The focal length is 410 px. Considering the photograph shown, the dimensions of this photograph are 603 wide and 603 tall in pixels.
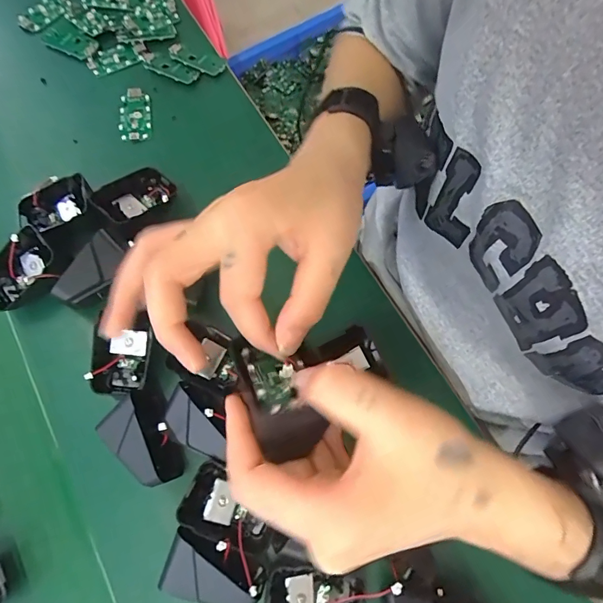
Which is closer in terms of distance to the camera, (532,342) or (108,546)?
(532,342)

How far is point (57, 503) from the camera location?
1.039 feet

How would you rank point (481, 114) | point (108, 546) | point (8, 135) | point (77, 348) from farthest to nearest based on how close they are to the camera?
point (8, 135) > point (77, 348) > point (108, 546) > point (481, 114)

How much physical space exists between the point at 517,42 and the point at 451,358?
0.242m

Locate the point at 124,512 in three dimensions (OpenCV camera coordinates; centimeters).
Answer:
(-13.5, 16.2, 31.3)

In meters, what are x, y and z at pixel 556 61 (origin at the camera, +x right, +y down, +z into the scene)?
(0.117, -0.110, 0.186)

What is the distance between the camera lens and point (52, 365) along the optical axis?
0.349 metres

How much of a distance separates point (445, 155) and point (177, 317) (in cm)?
19.6

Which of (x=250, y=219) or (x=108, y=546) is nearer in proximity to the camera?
(x=250, y=219)

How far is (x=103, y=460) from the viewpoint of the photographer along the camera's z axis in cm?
32.7

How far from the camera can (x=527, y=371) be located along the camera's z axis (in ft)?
1.059

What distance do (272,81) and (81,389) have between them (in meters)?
0.714

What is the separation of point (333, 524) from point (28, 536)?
0.921 feet

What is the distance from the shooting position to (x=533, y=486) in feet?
0.612

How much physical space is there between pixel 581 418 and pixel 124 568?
325 millimetres

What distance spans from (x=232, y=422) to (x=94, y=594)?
0.223 m

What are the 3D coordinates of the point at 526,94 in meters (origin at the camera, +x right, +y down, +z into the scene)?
(0.114, -0.106, 0.207)

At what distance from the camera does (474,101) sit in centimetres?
23.0

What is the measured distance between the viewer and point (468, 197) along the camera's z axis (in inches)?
10.35

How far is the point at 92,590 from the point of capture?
299 millimetres

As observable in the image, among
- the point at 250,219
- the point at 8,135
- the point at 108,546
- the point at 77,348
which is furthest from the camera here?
the point at 8,135

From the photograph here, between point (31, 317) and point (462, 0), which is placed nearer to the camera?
point (462, 0)

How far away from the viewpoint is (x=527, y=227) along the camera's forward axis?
0.765 feet
